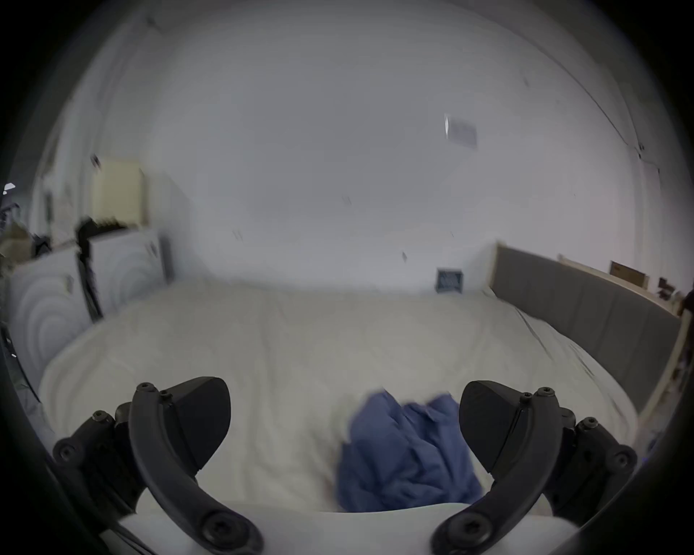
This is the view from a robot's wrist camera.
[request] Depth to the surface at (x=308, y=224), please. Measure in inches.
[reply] ~42.5 in
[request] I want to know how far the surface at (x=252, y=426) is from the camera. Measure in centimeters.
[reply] ~30.1 cm
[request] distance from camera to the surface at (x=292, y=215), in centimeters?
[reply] ~106.8 cm
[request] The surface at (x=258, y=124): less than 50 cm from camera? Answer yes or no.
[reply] No
